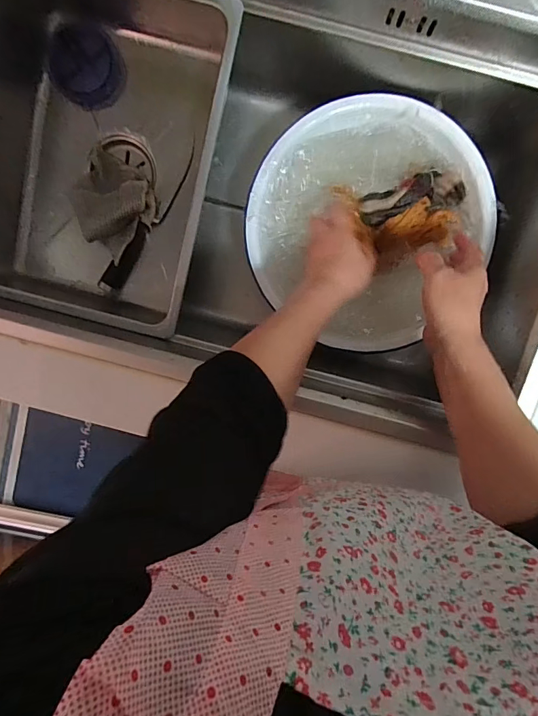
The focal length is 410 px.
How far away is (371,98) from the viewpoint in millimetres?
480

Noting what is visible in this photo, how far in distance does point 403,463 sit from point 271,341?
181mm

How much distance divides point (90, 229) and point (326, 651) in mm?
511

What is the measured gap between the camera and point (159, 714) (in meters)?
0.113

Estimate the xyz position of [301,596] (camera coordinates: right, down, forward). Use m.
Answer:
(0.014, 0.101, 0.171)

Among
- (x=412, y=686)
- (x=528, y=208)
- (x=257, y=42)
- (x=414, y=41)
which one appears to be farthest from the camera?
(x=257, y=42)

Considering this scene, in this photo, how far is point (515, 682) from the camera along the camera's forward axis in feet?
0.518

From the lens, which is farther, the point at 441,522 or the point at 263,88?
the point at 263,88

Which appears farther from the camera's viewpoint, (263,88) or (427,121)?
(263,88)

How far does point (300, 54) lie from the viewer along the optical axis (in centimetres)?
52.7

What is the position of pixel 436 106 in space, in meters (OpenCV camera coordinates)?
(0.191, -0.286, 0.470)

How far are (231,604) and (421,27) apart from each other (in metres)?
0.500

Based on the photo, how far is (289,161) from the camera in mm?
512

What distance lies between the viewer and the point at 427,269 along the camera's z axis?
412 millimetres

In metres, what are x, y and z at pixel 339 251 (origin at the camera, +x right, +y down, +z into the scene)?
(0.078, -0.117, 0.454)

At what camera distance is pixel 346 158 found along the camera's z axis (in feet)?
1.671

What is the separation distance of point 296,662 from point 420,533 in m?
0.134

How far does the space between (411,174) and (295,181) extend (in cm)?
14.3

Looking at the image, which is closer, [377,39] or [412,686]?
[412,686]

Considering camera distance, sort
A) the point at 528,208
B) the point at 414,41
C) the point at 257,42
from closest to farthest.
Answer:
the point at 414,41, the point at 528,208, the point at 257,42

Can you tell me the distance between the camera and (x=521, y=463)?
0.322 meters

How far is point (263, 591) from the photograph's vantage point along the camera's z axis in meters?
0.166

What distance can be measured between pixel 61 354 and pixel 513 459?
0.444 meters
